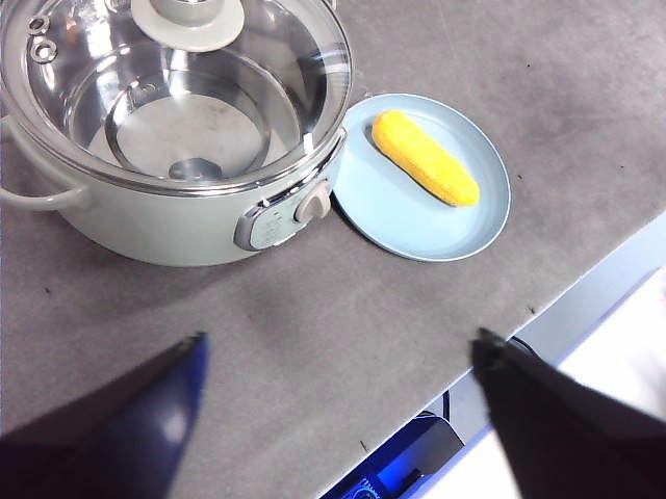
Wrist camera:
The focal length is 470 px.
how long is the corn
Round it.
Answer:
The overall length of the corn works out to 14 cm.
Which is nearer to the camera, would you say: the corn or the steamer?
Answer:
Comparing how far the corn and the steamer are from the camera, the nearer is the steamer.
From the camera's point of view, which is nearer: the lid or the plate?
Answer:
For the lid versus the plate, closer to the camera is the lid.
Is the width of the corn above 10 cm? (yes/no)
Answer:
no
